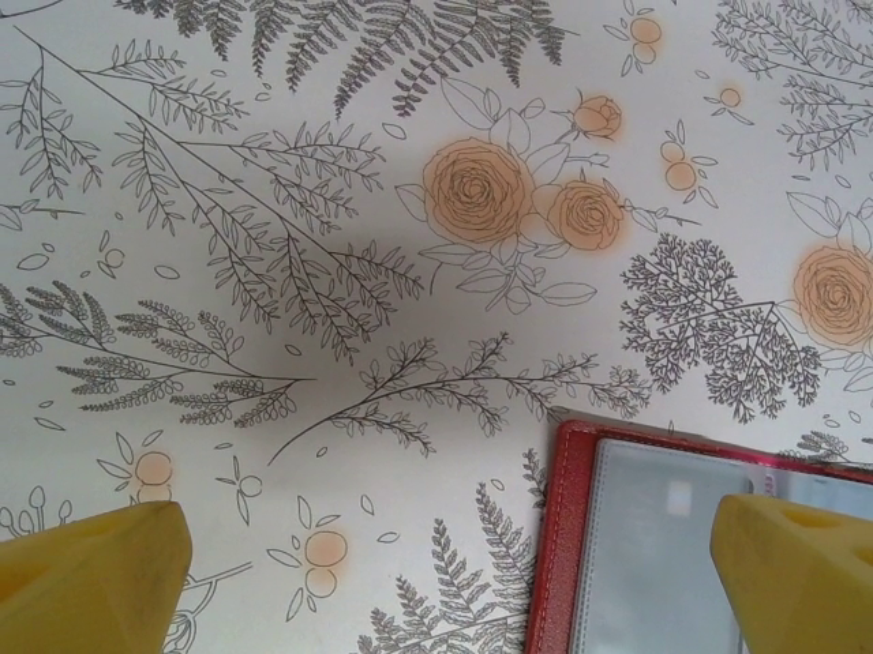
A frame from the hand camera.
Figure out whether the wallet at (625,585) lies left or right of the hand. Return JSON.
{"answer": "right"}
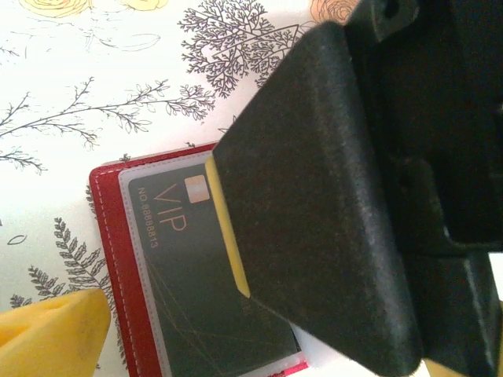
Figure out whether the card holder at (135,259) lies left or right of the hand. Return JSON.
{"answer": "left"}
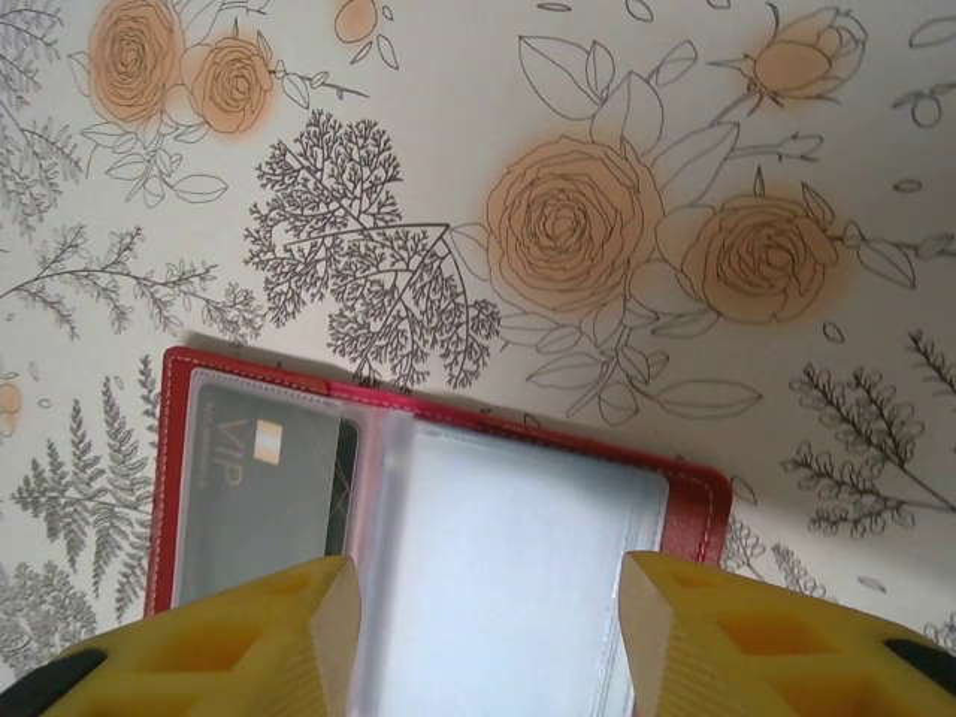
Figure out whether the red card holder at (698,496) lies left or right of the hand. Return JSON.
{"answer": "right"}
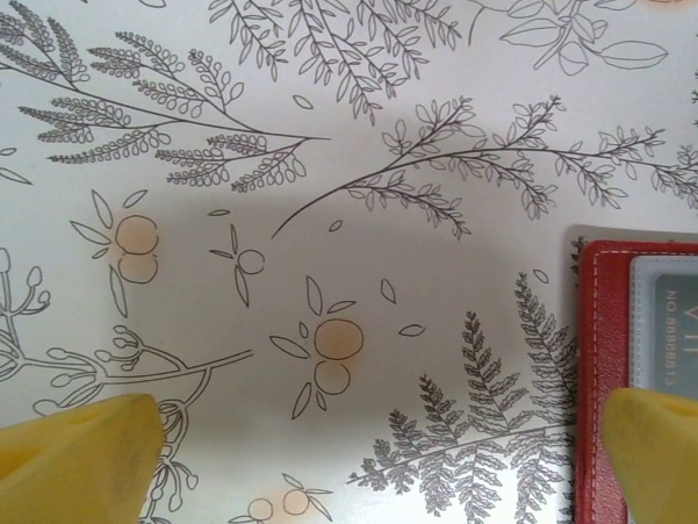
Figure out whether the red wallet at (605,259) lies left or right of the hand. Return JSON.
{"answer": "right"}
